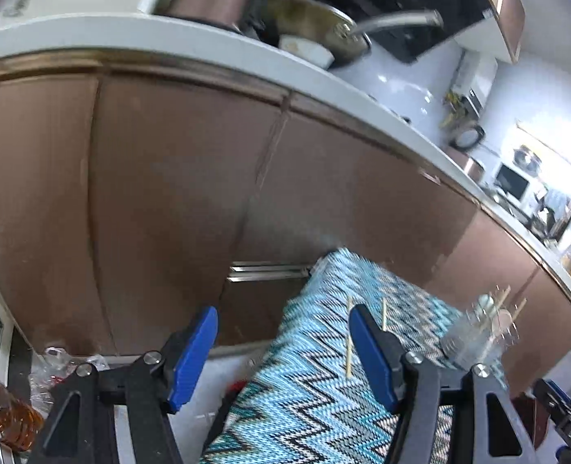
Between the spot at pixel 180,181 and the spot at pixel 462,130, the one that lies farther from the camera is the spot at pixel 462,130.
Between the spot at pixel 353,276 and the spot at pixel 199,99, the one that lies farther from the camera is the spot at pixel 353,276.
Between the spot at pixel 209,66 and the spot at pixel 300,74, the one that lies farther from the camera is the spot at pixel 300,74.
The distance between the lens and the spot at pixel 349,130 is 40.2 centimetres.
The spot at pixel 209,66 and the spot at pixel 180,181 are 16.4 centimetres apart.
